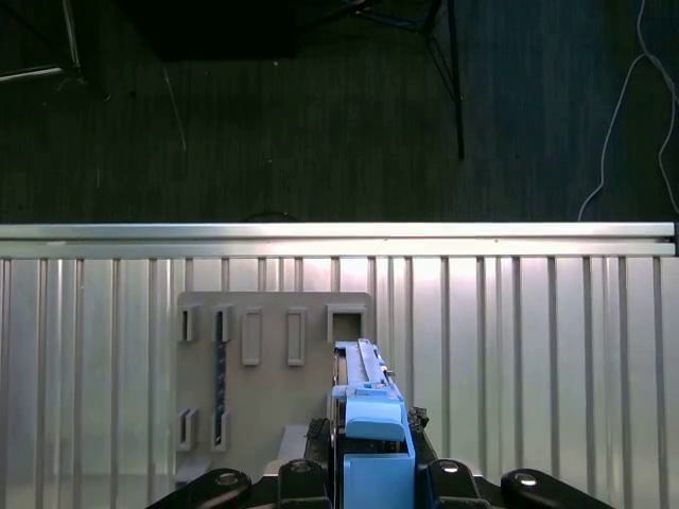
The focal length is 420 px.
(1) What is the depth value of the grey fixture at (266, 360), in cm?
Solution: 44.2 centimeters
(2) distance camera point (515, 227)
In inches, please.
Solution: 18.2 inches
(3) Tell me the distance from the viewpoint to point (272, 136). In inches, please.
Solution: 50.6 inches
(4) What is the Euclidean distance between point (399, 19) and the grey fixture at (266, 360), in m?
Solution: 1.165 meters
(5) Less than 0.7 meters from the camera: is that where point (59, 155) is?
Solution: no
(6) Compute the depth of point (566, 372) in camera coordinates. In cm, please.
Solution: 45.8 centimeters
